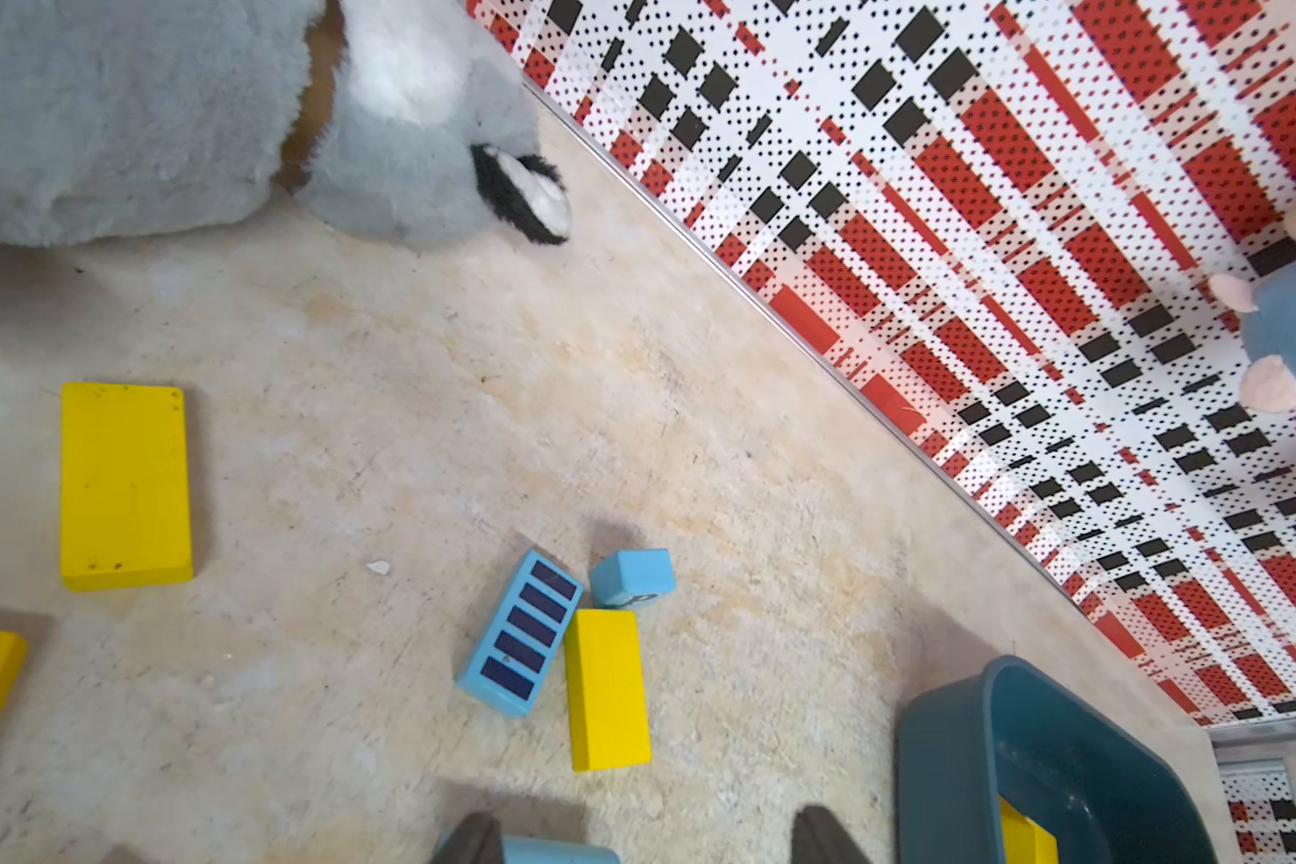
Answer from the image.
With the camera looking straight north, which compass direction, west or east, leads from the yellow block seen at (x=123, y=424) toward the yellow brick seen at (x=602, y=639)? east
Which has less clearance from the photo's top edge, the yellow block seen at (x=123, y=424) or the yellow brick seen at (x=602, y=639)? the yellow block
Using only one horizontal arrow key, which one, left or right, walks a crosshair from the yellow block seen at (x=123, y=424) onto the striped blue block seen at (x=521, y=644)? right
